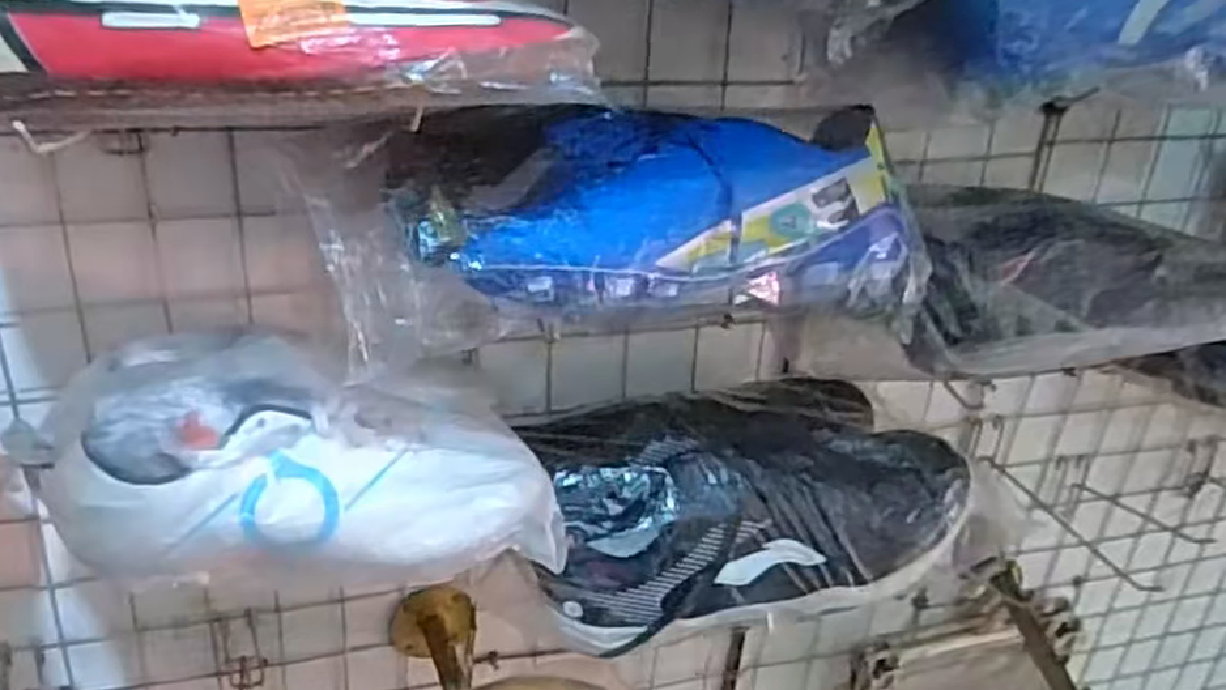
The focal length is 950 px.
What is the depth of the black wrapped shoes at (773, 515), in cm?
60.5
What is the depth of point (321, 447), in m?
0.457
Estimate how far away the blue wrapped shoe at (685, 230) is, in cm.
49.7
